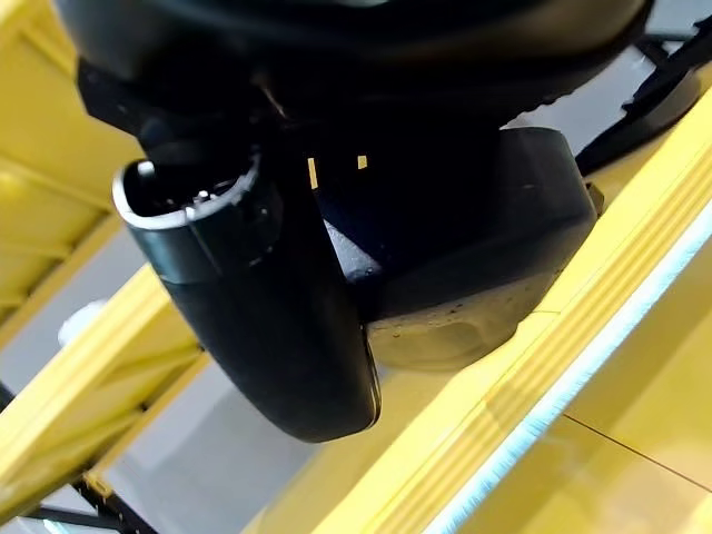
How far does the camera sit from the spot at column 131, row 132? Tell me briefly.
Estimated at 1.9 inches.
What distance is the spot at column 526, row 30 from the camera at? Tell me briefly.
About 1.7 inches from the camera.
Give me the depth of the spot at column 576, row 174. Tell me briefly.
2.7 inches from the camera.
